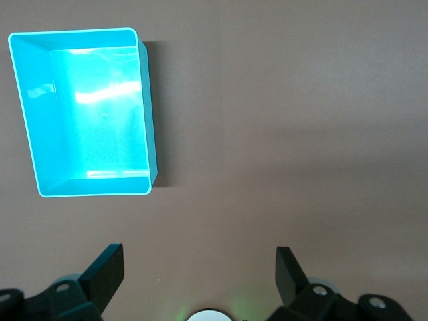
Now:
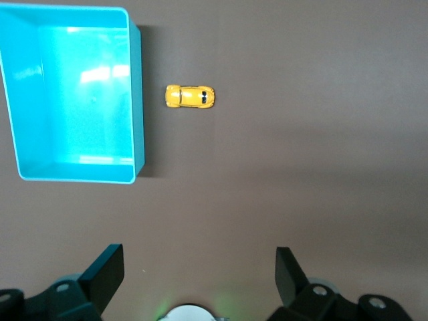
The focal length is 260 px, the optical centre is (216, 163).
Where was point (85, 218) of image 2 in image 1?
[102, 231]
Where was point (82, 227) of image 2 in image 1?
[100, 240]
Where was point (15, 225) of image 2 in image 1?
[35, 242]
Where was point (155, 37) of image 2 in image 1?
[161, 52]
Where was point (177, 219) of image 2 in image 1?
[192, 226]
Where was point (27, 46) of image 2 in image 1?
[42, 70]
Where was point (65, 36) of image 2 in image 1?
[76, 58]
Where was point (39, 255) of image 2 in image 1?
[59, 270]
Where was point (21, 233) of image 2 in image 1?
[42, 250]
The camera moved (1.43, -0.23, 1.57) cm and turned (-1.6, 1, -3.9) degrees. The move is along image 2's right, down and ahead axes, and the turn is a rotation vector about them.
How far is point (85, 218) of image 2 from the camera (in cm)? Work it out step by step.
Match in image 1: (102, 231)
Lens distortion: small
With the camera's turn undone = (102, 231) rotated by (1.6, -1, 3.9) degrees = (93, 216)
Parallax in x = 93 - 85 = 8 px, too small to triangulate
Depth ≈ 65.6 cm
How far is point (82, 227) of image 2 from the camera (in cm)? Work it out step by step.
Match in image 1: (100, 240)
Lens distortion: small
With the camera's turn undone = (100, 240) rotated by (1.6, -1, 3.9) degrees = (91, 225)
Parallax in x = 91 - 82 = 9 px, too small to triangulate
Depth ≈ 66.3 cm
